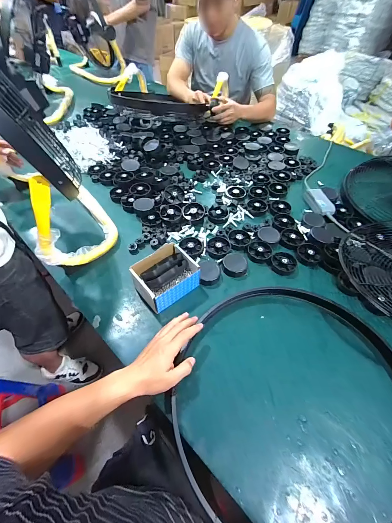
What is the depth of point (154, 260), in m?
0.531
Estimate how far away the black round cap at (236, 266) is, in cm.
63.4
